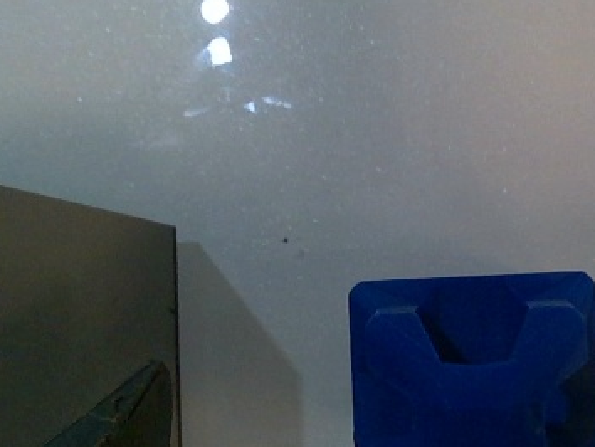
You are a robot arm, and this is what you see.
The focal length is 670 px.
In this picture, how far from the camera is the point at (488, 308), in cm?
About 10.3 centimeters.
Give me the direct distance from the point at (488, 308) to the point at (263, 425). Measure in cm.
approx 10.4 centimeters
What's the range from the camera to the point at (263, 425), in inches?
Close to 7.5 inches.
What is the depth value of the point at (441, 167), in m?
0.186 meters.
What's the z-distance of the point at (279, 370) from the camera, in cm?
The depth is 19.0 centimeters.
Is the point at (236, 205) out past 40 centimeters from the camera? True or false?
False
